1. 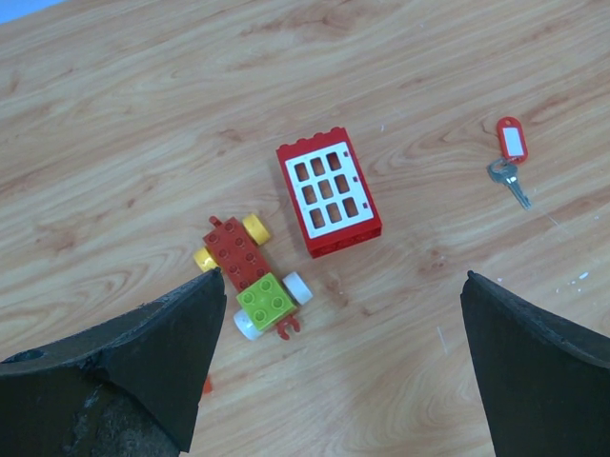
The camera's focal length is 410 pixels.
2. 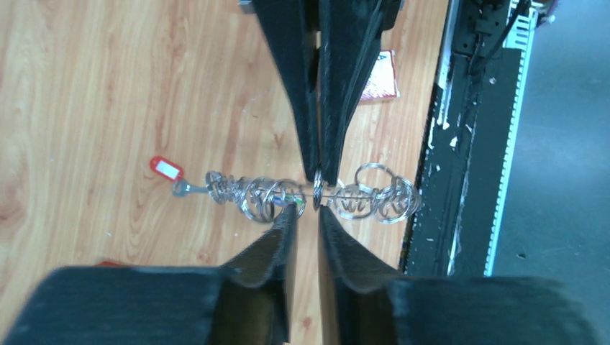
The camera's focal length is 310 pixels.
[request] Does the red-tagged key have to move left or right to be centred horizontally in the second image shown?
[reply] right
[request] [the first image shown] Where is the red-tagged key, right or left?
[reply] right
